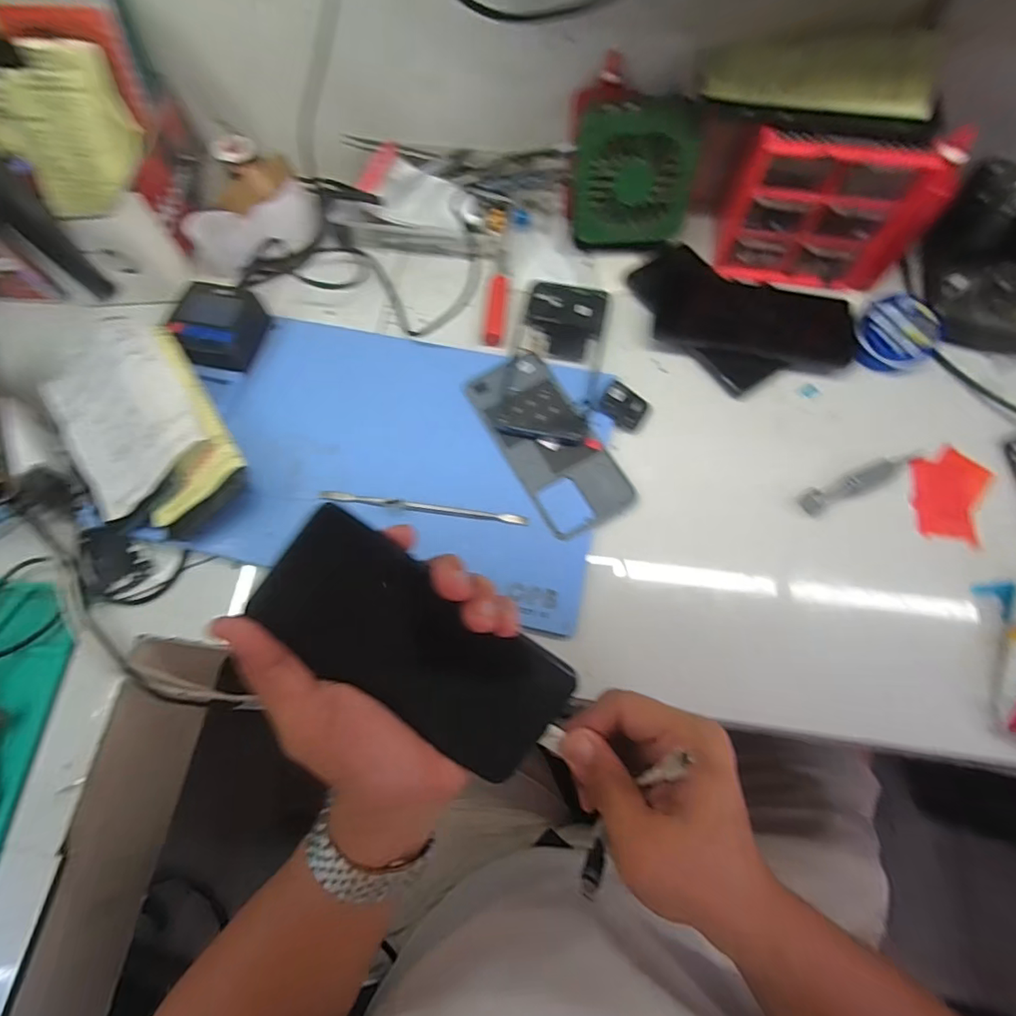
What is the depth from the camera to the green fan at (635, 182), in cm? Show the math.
Opposite edges: (639, 95), (638, 250)
Actual span across the line of sight ≈ 13.4 cm
Apparent span = √((639 − 638)² + (250 − 95)²) = 155 px
Focal length ≈ 520 px
Depth = focal length × actual span / apparent span = 520 × 13.4 / 155 = 45.0 cm
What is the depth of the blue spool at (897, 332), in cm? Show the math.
Opposite edges: (855, 332), (940, 332)
Actual span across the line of sight ≈ 7.2 cm
Apparent span = 940 − 855 = 85 px
Depth = focal length × actual span / apparent span = 520 × 7.2 / 85 = 44.0 cm
